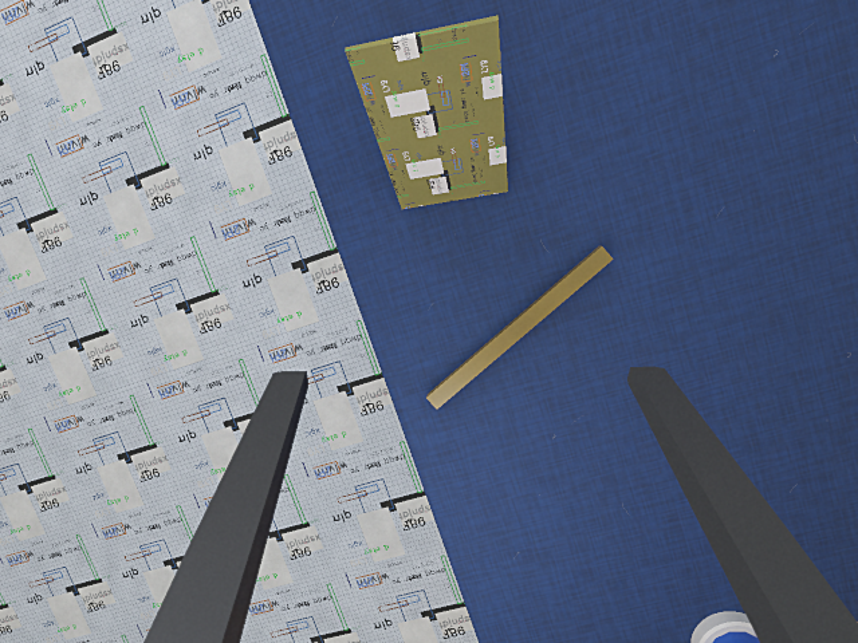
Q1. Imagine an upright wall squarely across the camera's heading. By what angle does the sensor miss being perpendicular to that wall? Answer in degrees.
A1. 11

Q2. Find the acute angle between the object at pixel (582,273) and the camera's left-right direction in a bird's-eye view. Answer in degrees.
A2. 43

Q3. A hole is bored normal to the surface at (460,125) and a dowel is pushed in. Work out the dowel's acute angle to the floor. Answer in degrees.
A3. 34

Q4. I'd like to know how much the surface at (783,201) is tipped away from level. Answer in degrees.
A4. 0

